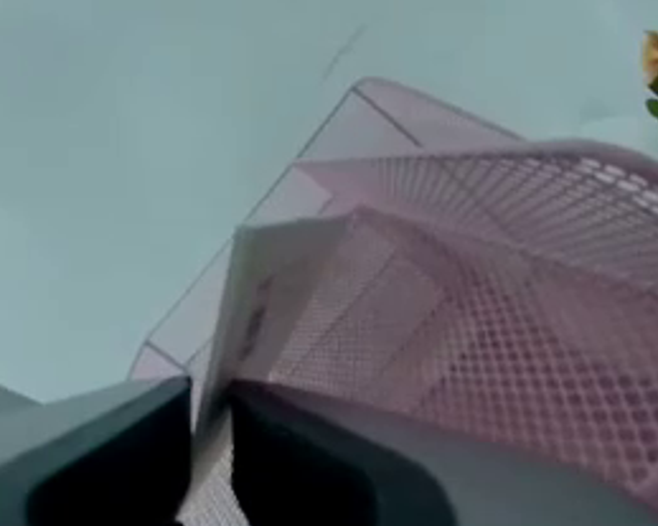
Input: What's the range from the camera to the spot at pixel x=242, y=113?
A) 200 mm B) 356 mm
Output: B
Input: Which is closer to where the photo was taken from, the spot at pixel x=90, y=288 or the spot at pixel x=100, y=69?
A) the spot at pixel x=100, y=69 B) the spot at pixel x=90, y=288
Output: A
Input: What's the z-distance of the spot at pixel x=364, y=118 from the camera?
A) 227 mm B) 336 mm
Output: B
